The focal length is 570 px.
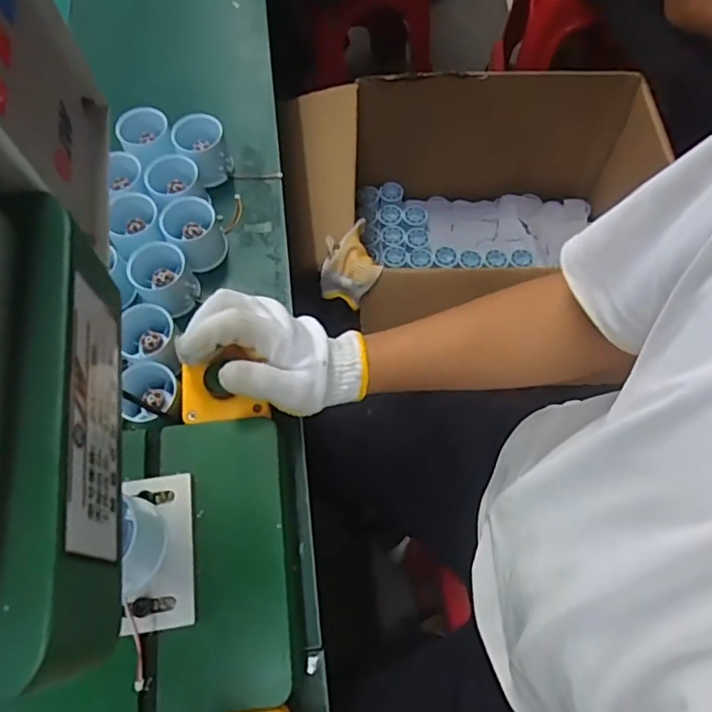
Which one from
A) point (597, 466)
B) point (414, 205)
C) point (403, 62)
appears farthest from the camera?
point (403, 62)

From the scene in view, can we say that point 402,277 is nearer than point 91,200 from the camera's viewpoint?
No

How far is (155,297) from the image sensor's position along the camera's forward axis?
0.519 m

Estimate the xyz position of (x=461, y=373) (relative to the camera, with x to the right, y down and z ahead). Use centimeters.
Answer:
(9.2, 1.5, 49.7)

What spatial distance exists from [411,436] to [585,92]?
87.5 cm

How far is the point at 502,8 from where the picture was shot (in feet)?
7.062

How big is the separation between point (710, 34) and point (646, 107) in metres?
0.176

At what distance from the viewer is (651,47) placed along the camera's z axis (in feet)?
3.285

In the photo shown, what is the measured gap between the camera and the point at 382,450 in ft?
2.091

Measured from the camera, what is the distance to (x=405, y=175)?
4.473 ft

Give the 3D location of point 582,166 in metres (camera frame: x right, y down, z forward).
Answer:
(0.522, -0.437, 1.310)

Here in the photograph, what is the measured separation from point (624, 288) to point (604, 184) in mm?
1104

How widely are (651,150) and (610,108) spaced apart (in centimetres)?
15.5

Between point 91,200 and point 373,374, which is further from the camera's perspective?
point 373,374

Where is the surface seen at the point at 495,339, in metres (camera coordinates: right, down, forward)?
(0.118, -0.014, 0.483)

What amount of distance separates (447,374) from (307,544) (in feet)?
0.607

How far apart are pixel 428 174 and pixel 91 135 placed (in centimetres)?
121.9

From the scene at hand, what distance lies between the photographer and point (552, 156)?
1298 millimetres

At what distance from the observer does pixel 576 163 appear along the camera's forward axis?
1.305m

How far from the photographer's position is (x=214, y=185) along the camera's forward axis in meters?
0.610

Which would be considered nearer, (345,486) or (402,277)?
(345,486)

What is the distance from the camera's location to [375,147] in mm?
1270

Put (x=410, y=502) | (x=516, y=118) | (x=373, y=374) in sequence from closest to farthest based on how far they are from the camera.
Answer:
(x=373, y=374), (x=410, y=502), (x=516, y=118)
